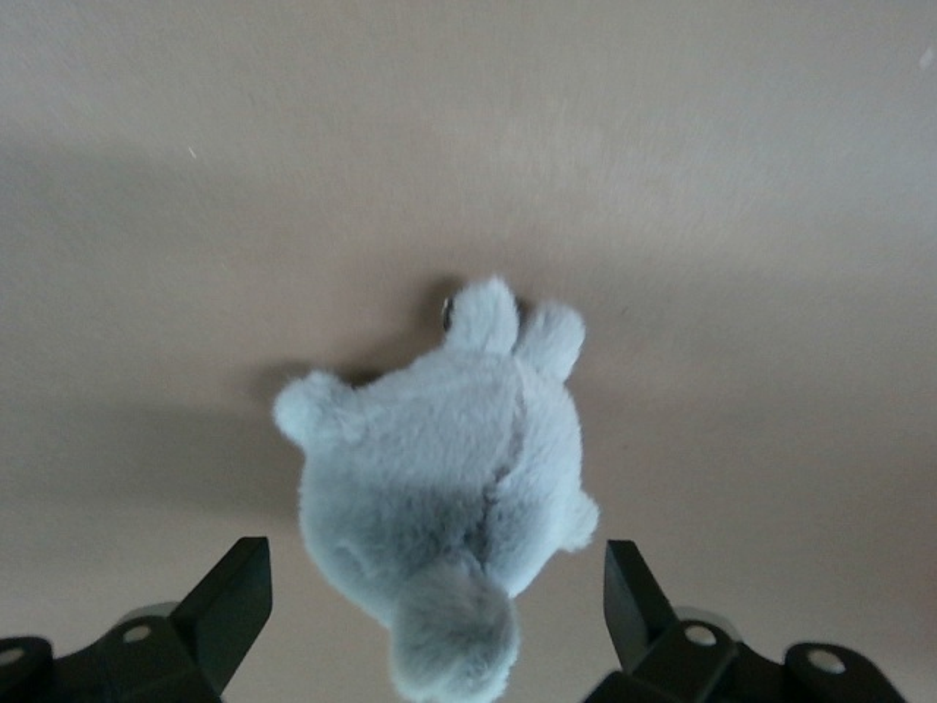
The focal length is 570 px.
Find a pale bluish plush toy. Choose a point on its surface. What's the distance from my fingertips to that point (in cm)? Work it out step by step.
Where the fingertips would meet: pixel (437, 572), depth ≈ 16.4 cm
Pale bluish plush toy: pixel (441, 491), depth ≈ 16.3 cm
Ahead = object depth − fingertip depth = 16.3 − 16.4 = -0.1 cm
Right of the fingertips ≈ 0.1 cm
Down from the fingertips ≈ -2.4 cm
Distance = √(ahead² + right² + down²) = √((-0.1)² + 0.1² + (-2.4)²) = 2.4 cm
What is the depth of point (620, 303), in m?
0.215
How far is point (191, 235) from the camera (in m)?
0.179
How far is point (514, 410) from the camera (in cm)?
16.9
